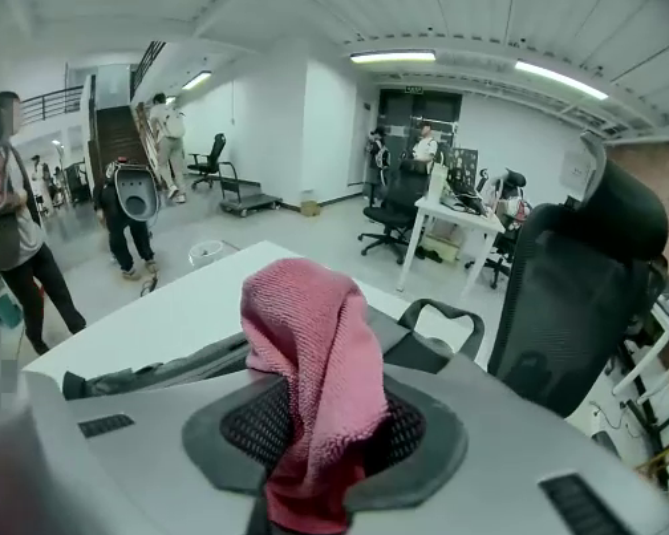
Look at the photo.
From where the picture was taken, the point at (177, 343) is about 262 millimeters away.
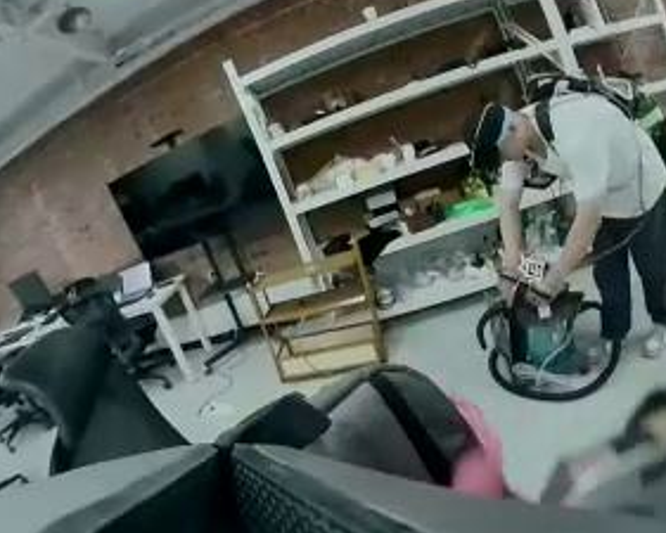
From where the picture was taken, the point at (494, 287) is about 2492 millimeters away.
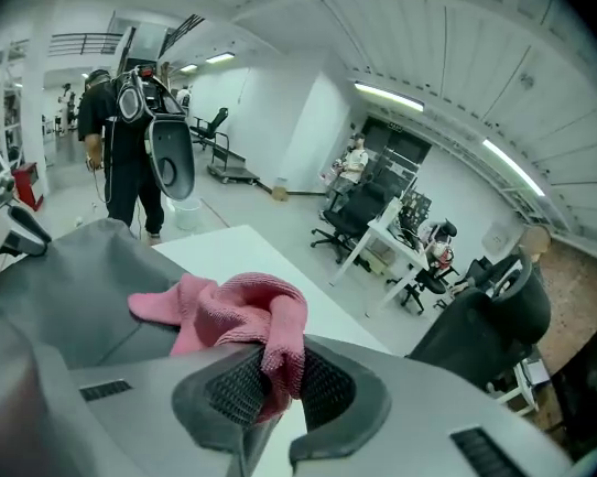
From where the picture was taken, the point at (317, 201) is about 4113 millimeters away.
